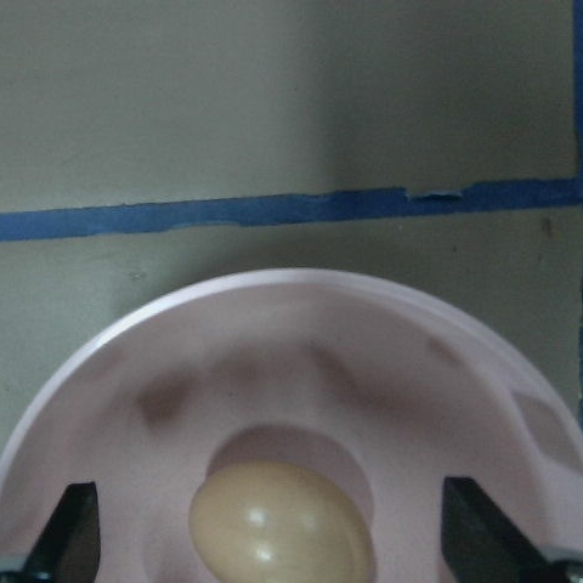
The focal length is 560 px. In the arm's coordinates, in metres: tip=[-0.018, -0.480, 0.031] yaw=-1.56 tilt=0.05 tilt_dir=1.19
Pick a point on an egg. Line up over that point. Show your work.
Egg: pixel (279, 528)
Going straight down, the gripper lands at: (264, 482)
Gap right in the image ≈ 0.005 m
Gap up in the image ≈ -0.012 m
Image right, in the arm's axes = (cos(yaw), sin(yaw)) = (cos(-1.56), sin(-1.56)) = (0.011, -1.000)
Image up, in the arm's axes = (-sin(yaw), cos(yaw)) = (1.000, 0.011)
Move = gap right × image right + gap up × image up = 0.005 × (0.011, -1.000) + (-0.012) × (1.000, 0.011) = (-0.012, -0.005) m
Target = tip + move = (-0.018, -0.480) + (-0.012, -0.005) = (-0.030, -0.485) m
Length of the move = √((-0.012)² + (-0.005)²) = 0.013 m
Lined up before moving (within 0.02 m)? 0.013 < 0.02, so yes
